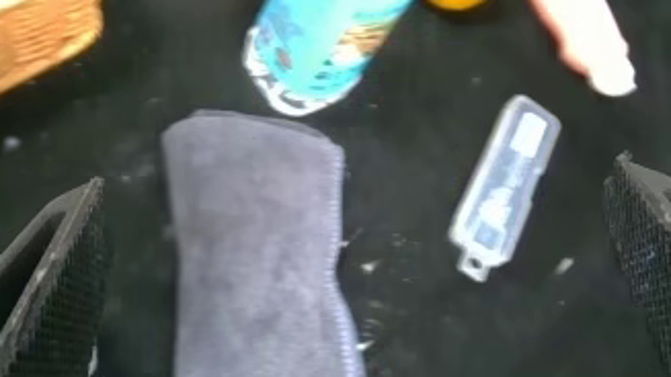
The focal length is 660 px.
Prompt: Does the gap between the lens and the towel at x=257, y=320 exceed 46 cm?
a: Yes
b: No
Response: b

Prompt: Need the farther of the surface at x=169, y=44 and the surface at x=128, y=242 from the camera.
a: the surface at x=169, y=44
b: the surface at x=128, y=242
Response: a

Prompt: Guess how far the surface at x=641, y=205 is from the lens.
a: 10.9 cm
b: 15.5 cm
Response: a

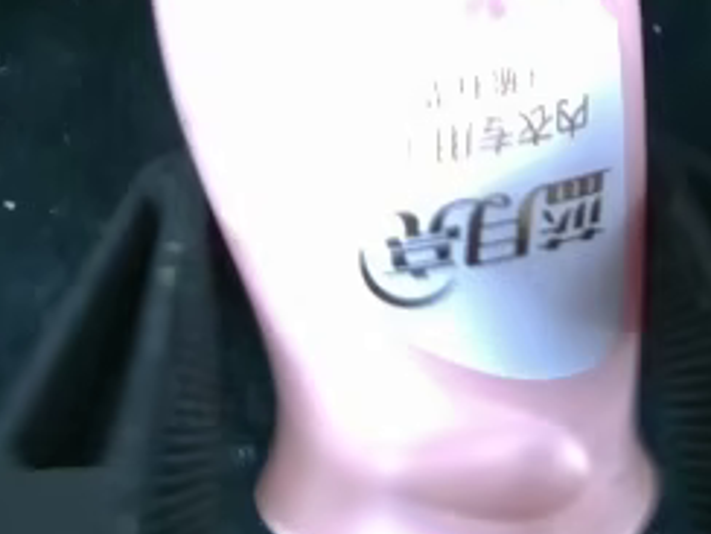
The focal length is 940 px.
Prompt: Does the gap between the lens and the pink squeeze tube at x=421, y=118 exceed 21 cm?
a: No
b: Yes
Response: a

Prompt: Need the farther of the surface at x=677, y=529 and the surface at x=324, y=16 from the camera.
a: the surface at x=677, y=529
b: the surface at x=324, y=16
Response: a

Prompt: Guess how far the surface at x=380, y=1 is from the lens.
a: 9.0 cm
b: 4.3 cm
Response: a

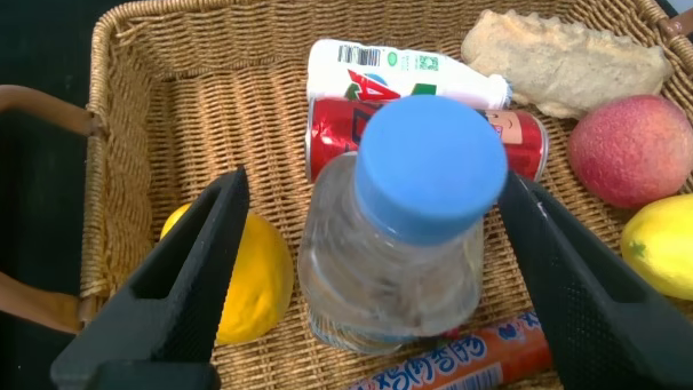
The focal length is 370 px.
Prompt: Does the gap between the lens and the red can at x=336, y=124 exceed 30 cm?
a: Yes
b: No
Response: b

Prompt: Need the farther of the apple at x=632, y=145 and the sausage stick at x=462, y=365 from the camera.
a: the sausage stick
b: the apple
Response: b

Prompt: Guess how far the surface at x=519, y=50 is from the lens.
a: 169.1 cm
b: 27.4 cm
c: 50.3 cm
d: 92.2 cm
Response: b

